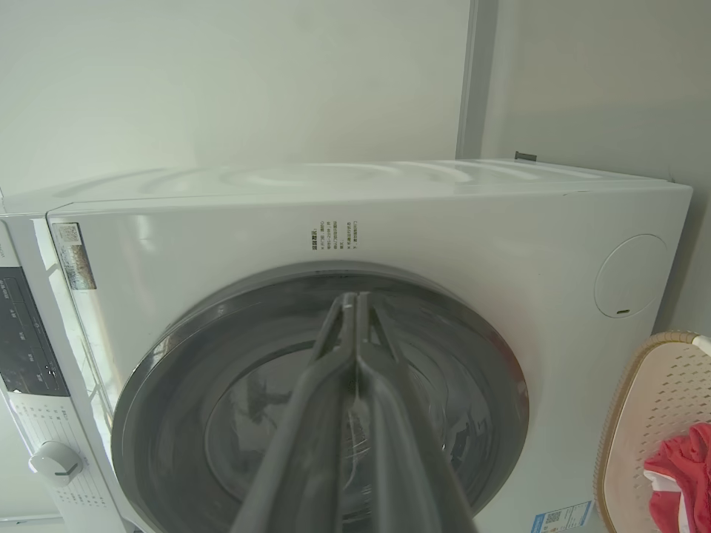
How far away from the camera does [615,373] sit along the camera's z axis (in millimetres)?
466

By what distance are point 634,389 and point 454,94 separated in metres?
0.757

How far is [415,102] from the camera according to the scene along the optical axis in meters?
0.889

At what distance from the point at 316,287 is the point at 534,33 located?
74.8 centimetres

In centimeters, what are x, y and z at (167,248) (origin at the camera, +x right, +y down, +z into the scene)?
(-17.8, -1.7, 35.6)

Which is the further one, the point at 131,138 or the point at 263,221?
the point at 131,138

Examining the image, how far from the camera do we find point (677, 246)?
0.416 metres

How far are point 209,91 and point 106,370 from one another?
2.153 feet

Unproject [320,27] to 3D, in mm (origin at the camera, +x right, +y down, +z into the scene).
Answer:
(-74, -510, 817)

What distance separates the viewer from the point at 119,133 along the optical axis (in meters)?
0.829

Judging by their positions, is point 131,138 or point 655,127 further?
point 131,138

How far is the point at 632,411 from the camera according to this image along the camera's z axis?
1.251ft

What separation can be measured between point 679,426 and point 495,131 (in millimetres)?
745

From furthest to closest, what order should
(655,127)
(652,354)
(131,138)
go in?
(131,138)
(655,127)
(652,354)

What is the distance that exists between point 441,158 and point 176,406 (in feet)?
2.638

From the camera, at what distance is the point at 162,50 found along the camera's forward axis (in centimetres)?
79.2

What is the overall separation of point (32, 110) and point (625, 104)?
1108mm

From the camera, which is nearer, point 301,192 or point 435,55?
point 301,192

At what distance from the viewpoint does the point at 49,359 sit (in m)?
0.405

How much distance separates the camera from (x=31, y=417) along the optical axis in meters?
0.441

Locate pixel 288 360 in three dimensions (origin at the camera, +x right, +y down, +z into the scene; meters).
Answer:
(-0.074, 0.103, 0.400)

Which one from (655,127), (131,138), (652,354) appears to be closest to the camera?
(652,354)

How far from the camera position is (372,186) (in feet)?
1.399
